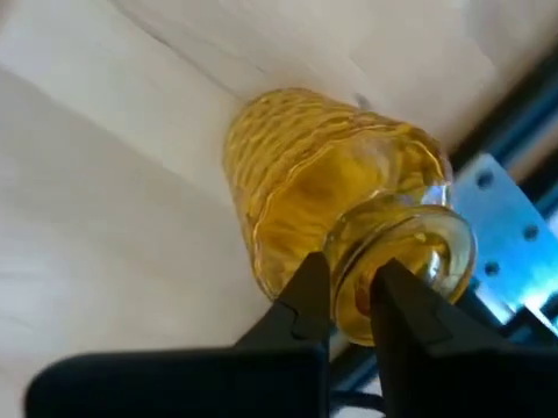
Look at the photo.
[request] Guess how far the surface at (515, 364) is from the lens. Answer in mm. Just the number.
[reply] 35
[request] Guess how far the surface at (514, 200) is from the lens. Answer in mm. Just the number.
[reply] 185
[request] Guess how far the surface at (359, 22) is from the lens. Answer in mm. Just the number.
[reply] 160
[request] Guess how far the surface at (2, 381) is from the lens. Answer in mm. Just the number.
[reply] 223
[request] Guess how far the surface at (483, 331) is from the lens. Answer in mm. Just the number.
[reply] 60
